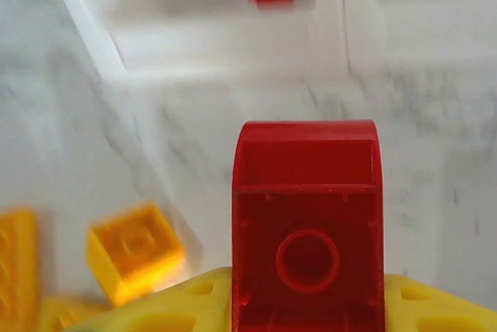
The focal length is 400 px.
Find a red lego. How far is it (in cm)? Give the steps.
Location: (306, 249)
Endpoints: (233, 251), (382, 251)
Size in the image = 382 - 233 = 149 px
True size ≈ 3.1 cm
Depth = focal length * true size / size in the image = 400 * 3.1 / 149 = 8.3 cm
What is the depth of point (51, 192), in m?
0.220
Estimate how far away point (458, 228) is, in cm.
17.4
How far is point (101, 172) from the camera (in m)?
0.217
